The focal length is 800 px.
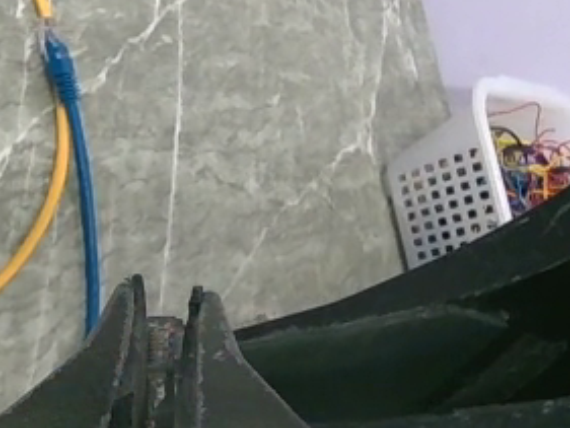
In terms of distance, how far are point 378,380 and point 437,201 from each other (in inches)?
17.79

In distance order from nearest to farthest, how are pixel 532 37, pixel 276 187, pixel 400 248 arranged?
pixel 276 187
pixel 400 248
pixel 532 37

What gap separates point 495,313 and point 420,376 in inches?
0.90

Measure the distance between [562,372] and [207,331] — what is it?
92 millimetres

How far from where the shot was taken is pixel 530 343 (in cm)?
16.9

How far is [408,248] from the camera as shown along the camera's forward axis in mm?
640

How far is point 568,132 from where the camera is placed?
74.7 centimetres

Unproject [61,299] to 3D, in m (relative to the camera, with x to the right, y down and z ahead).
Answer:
(-0.106, 0.041, 0.370)

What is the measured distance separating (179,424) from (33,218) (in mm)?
305

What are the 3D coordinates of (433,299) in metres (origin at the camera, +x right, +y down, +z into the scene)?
(0.029, 0.017, 0.161)

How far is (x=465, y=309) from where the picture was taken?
159 mm

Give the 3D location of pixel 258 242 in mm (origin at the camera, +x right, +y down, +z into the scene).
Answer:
(-17, 18, 504)

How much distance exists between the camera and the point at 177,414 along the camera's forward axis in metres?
0.09

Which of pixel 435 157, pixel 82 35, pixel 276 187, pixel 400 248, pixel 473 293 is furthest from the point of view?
pixel 400 248

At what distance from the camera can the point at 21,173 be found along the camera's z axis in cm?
36.8

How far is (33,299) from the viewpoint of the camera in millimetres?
357

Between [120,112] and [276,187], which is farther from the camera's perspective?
[276,187]

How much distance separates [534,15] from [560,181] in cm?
18.7

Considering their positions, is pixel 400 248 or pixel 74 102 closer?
pixel 74 102

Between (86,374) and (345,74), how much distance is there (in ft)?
1.87

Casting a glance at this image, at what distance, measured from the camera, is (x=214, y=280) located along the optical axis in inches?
18.16

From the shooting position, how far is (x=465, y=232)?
59.2 cm

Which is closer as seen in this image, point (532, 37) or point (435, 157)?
point (435, 157)
